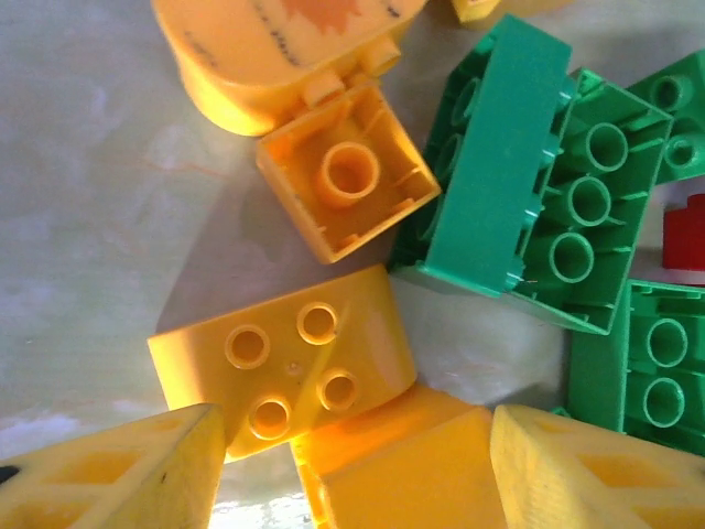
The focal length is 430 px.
Which way, rightward or leftward in the camera's view, must the square orange-yellow brick at (347,171) be slid to knock into the long green brick at (496,154)?
rightward
If you rotated this photo by 180 degrees, would the orange-yellow block at (386,474) be the higher of the two, compared with the long green brick at (496,154)?
yes
Counting pixel columns from the left edge, does the long green brick at (496,154) come before the middle column?
no
After applying np.flipud to the image, which would appear higher, the curved orange-yellow brick at (286,358) or the orange-yellow block at (386,474)?
the orange-yellow block
